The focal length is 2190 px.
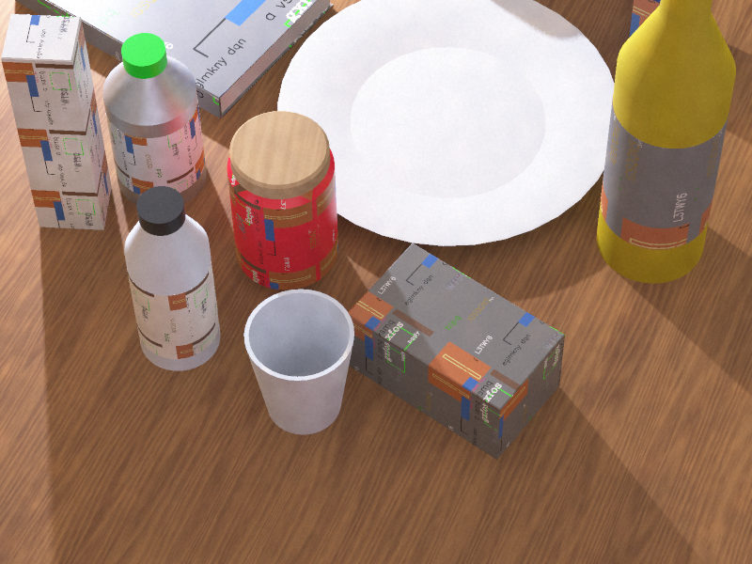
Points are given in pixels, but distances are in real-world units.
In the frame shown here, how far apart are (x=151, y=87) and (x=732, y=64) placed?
39.1cm

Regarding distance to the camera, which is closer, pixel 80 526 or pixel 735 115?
pixel 80 526

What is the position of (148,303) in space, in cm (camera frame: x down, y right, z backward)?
(1.4, -14.9, -143.3)

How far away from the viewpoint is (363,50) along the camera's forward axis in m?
1.646

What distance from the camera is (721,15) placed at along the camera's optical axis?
1676 millimetres

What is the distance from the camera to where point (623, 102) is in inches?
55.25

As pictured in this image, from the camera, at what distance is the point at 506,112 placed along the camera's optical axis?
161.7 centimetres

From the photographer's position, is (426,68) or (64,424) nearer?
(64,424)

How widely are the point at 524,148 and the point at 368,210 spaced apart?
0.130 m

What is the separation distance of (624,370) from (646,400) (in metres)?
0.028

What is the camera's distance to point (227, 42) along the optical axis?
1634 millimetres

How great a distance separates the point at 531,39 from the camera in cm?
164.8

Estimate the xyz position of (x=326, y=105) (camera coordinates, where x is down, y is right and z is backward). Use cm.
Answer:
(-13.0, -3.6, -161.5)

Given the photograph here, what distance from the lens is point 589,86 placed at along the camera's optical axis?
161.7 centimetres

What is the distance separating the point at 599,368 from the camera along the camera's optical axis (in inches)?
58.69

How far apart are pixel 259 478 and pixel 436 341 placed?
0.148 meters

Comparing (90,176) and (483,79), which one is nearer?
(90,176)
